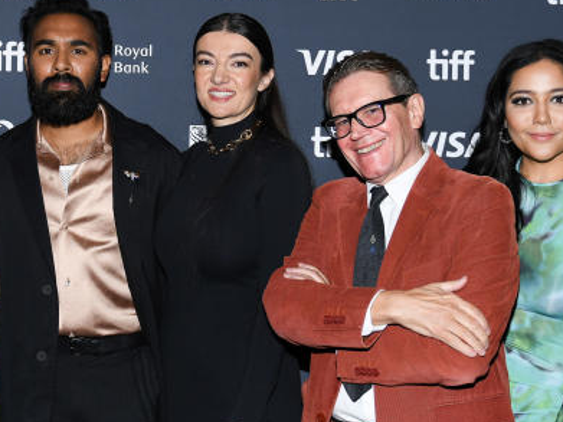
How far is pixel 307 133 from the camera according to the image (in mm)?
3733

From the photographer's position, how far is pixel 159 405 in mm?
2845

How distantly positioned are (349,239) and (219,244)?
1.46 feet

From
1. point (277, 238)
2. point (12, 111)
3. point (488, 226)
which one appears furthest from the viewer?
point (12, 111)

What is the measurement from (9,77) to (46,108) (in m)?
0.76

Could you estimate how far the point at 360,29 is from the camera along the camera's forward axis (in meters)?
3.72

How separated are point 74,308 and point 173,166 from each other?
0.58 m

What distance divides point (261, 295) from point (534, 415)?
32.9 inches

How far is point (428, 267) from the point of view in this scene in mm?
2358

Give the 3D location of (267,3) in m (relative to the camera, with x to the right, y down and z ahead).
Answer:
(-0.06, -0.86, 3.64)

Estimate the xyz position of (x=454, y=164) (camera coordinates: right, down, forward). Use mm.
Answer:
(703, -197, 3818)

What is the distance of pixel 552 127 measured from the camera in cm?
269

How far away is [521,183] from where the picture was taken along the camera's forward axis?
276 cm

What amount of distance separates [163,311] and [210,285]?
199mm

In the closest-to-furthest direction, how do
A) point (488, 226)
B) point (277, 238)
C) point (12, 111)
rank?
point (488, 226)
point (277, 238)
point (12, 111)

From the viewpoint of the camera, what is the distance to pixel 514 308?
2.67 meters

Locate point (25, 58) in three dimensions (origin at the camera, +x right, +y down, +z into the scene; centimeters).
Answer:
(-104, -62, 347)

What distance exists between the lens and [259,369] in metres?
2.74

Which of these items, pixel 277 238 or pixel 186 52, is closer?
pixel 277 238

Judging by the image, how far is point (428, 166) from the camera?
2456mm

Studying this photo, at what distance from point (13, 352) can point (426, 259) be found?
4.23ft
